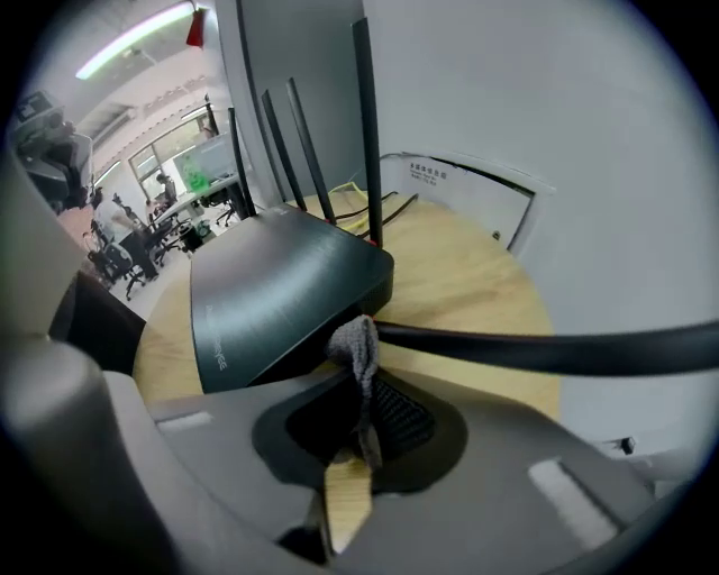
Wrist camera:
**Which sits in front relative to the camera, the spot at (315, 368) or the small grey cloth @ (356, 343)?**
The small grey cloth @ (356, 343)

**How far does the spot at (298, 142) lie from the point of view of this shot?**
14.3 inches

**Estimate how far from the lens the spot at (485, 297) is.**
5.9 inches

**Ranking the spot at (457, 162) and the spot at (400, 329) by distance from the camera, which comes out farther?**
The spot at (457, 162)

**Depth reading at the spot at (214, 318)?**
4.3 inches

